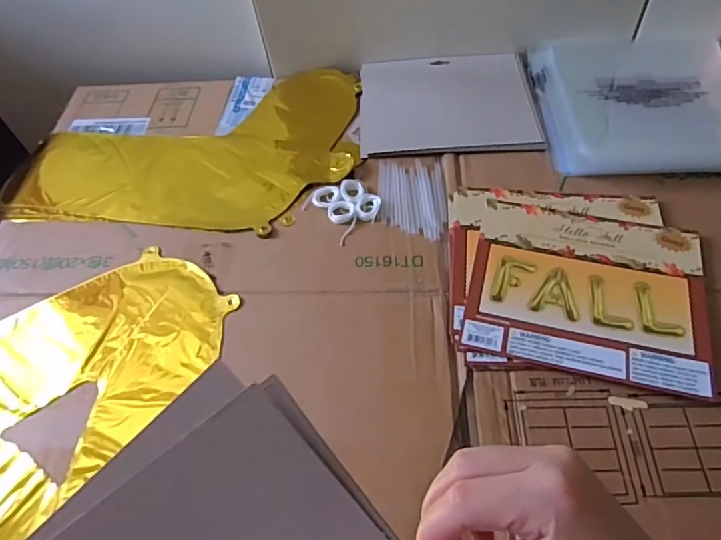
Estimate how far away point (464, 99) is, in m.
0.616
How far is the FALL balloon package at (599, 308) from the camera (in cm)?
46.5
